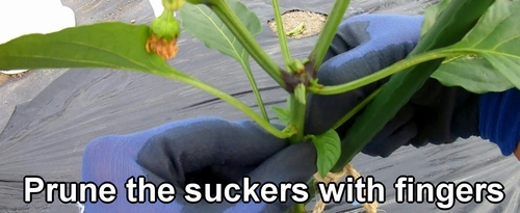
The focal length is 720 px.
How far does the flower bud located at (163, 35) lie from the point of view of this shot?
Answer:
14.9 inches
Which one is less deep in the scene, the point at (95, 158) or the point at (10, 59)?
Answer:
The point at (10, 59)
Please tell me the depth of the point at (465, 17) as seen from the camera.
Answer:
16.2 inches
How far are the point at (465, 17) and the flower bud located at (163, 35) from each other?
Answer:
6.7 inches
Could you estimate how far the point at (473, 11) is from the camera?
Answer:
16.0 inches
